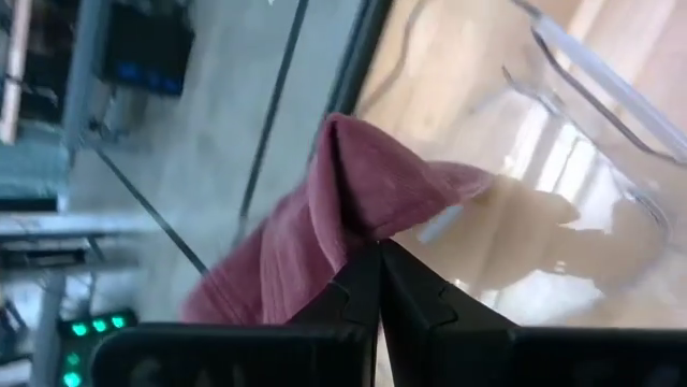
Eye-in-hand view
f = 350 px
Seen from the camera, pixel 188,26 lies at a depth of 2.44 m.
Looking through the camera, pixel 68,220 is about 2.99 m away.
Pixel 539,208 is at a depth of 0.23 m.
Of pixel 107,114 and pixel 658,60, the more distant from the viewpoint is pixel 107,114.
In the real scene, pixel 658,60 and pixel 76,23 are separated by 2.87 m, point to point.
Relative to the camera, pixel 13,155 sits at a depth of 2.75 m.
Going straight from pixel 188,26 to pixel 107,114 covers 0.92 m.
